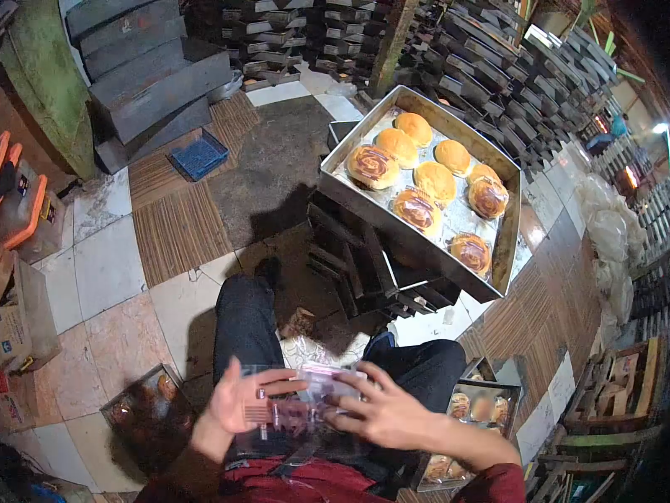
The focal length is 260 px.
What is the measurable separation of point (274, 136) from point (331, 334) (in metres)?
0.982

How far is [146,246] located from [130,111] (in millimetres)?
586

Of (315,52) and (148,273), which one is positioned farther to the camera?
(315,52)

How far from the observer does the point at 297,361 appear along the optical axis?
831mm

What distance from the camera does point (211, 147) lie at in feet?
3.567

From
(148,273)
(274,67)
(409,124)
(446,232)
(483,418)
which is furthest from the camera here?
(274,67)

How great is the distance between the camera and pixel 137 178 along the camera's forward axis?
3.098ft

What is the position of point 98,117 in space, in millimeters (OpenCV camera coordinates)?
(-986, -588, 624)

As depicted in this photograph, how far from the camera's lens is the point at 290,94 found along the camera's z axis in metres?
2.508

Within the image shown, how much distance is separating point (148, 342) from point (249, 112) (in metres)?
1.262

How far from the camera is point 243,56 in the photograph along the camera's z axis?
1051 mm

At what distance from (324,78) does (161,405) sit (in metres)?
1.971

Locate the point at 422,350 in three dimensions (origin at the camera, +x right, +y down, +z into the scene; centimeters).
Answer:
(20.5, 22.3, 53.3)

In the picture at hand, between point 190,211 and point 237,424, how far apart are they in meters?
0.935

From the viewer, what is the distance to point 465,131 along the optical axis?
566 mm

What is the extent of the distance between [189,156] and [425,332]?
4.413 feet

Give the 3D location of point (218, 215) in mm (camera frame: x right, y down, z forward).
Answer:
(-479, -151, 984)

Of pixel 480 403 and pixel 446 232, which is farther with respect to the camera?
pixel 480 403

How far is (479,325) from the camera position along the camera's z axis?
1028 millimetres

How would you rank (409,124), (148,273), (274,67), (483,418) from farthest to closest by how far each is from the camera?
(274,67) → (148,273) → (483,418) → (409,124)

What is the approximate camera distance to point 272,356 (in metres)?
0.445

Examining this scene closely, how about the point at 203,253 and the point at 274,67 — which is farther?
the point at 274,67

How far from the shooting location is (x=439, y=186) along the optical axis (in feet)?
1.635
